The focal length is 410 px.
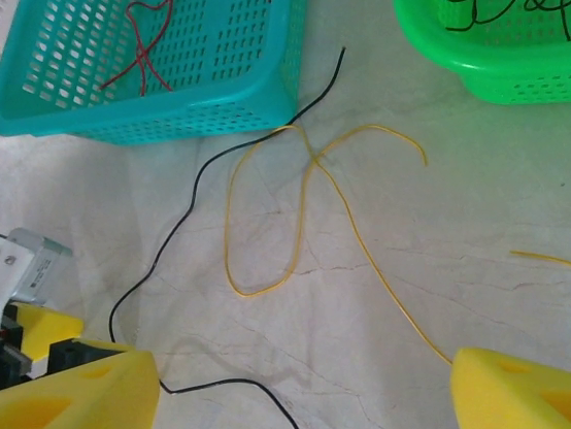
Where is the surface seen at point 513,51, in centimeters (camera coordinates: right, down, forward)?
(10.7, -7.6, 18.6)

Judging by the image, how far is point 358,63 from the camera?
0.33 m

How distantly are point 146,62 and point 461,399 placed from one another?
426mm

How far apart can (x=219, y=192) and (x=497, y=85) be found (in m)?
0.22

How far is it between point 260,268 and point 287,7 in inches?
7.09

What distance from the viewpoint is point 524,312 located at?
0.771ft

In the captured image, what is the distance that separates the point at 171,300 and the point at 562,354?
0.28 meters

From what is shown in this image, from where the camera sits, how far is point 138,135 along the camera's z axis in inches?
14.13

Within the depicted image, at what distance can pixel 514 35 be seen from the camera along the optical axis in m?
0.28

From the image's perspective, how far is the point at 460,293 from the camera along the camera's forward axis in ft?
0.83

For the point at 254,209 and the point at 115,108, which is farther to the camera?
the point at 254,209

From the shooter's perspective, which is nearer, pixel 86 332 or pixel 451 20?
pixel 451 20

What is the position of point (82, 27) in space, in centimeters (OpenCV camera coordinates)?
(-19.6, -18.2, 39.6)

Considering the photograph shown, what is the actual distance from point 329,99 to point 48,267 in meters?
0.24

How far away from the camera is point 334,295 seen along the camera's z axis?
283 mm

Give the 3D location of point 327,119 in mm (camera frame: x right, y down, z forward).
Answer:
(34, -77, 327)

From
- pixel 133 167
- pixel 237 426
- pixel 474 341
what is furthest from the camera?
pixel 133 167

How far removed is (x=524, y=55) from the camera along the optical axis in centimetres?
18.4

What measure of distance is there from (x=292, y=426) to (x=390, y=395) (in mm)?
70

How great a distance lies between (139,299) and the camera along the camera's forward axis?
348 millimetres

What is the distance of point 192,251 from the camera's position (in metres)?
0.34

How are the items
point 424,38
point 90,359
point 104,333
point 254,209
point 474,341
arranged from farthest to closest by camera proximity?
1. point 104,333
2. point 254,209
3. point 90,359
4. point 474,341
5. point 424,38
